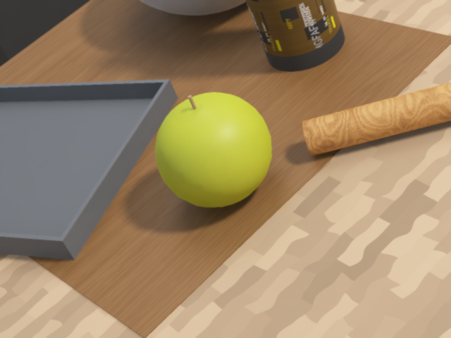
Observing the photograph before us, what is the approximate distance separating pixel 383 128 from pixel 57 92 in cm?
32.1

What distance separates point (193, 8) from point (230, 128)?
0.811 ft

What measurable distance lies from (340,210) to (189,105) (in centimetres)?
12.0

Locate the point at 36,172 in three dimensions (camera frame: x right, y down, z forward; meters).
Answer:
(-0.153, 0.003, 0.728)

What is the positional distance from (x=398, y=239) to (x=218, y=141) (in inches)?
5.04

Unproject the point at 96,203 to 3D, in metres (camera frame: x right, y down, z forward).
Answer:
(-0.094, 0.025, 0.654)

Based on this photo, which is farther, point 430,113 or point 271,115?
point 271,115

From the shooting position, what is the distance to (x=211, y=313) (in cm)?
55.3

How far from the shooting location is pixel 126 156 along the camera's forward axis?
2.248 ft

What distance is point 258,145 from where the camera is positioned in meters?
0.588

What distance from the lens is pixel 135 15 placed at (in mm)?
886

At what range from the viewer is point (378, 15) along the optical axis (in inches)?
29.23

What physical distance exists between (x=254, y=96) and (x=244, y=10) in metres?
0.140

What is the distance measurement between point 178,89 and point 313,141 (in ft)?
0.589

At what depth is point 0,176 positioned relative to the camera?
0.742 m

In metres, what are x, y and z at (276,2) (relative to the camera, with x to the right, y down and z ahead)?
(0.038, -0.126, 0.678)

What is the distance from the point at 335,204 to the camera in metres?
0.589

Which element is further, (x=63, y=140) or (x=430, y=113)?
(x=63, y=140)

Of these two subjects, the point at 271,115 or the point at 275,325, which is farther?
the point at 271,115

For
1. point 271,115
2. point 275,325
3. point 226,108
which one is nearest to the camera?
point 275,325

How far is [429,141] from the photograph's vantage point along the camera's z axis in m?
0.605

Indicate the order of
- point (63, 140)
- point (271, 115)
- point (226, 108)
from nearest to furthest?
point (226, 108) → point (271, 115) → point (63, 140)

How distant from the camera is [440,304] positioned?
50.0cm
